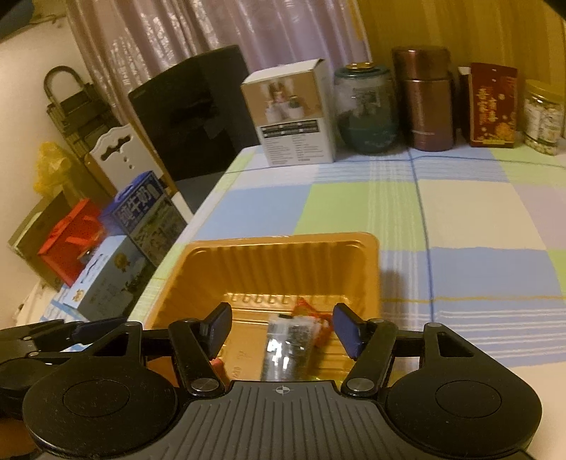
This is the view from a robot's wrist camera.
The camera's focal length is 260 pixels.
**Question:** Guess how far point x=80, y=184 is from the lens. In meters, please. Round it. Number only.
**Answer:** 1.40

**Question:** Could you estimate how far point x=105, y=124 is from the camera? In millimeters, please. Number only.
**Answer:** 1610

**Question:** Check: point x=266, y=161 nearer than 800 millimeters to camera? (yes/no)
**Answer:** yes

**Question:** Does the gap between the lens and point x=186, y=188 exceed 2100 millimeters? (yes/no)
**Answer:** no

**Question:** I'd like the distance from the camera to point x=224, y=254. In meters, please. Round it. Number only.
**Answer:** 0.28

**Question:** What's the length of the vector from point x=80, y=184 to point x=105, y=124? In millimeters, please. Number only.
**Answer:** 585

